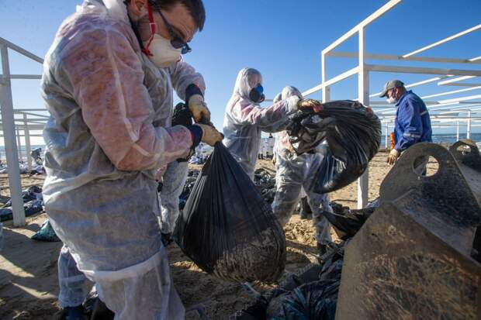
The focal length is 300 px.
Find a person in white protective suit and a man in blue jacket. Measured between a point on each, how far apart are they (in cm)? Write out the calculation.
Person in white protective suit: at (297, 181), depth ≈ 315.8 cm
Man in blue jacket: at (406, 118), depth ≈ 375.9 cm
Difference in the image plane ≈ 164.4 cm
Depth difference = 375.9 - 315.8 = 60.1 cm
Total distance = sqrt(difference in the image plane^2 + depth difference^2) = sqrt(164.4^2 + 60.1^2) = 175.0 cm
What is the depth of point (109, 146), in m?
1.319
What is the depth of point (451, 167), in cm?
116.2
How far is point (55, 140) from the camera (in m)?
1.423
